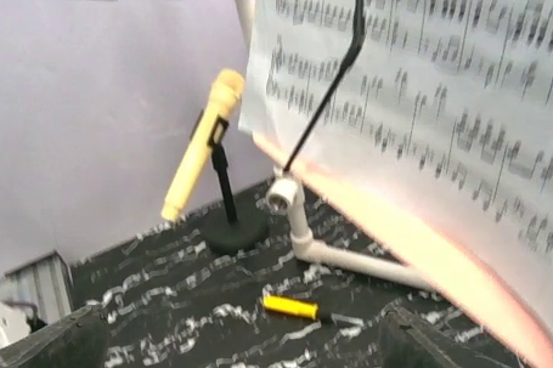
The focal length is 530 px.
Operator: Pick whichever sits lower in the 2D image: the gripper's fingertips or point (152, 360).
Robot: point (152, 360)
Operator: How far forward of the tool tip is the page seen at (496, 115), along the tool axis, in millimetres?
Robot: 67 mm
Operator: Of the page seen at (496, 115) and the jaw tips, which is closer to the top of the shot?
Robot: the page seen at (496, 115)
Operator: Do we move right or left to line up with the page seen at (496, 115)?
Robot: right
